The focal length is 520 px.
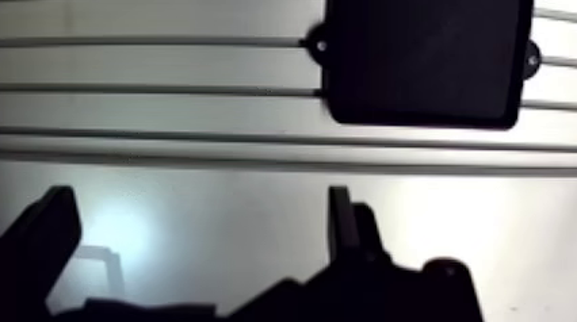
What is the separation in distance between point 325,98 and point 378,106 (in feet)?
0.18

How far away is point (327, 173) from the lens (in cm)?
53.6

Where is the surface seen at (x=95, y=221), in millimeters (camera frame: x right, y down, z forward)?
(-217, 69, 556)

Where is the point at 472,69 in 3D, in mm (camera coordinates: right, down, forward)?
(187, -92, 500)

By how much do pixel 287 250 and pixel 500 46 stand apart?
0.32 metres

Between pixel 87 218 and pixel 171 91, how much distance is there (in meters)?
0.18

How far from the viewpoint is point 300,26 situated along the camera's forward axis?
486mm

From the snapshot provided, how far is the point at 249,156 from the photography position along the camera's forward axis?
21.22 inches

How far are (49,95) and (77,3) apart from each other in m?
0.10

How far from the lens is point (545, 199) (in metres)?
0.55

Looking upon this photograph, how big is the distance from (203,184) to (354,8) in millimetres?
235

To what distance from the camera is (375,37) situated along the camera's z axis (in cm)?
48.6

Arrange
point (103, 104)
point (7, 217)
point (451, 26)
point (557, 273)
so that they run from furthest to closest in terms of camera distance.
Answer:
point (557, 273) > point (7, 217) > point (103, 104) > point (451, 26)

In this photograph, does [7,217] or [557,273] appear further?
[557,273]

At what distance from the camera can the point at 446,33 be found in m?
0.48

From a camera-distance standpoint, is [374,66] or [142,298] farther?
[142,298]

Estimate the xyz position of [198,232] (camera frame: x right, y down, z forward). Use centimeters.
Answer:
(-9.8, 7.8, 56.1)

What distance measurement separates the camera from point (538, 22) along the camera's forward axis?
48.2cm

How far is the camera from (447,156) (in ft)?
1.78

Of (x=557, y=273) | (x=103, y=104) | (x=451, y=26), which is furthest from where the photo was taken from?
(x=557, y=273)

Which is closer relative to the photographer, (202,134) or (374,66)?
(374,66)

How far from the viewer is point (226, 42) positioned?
496mm

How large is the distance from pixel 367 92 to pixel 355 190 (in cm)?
10.5
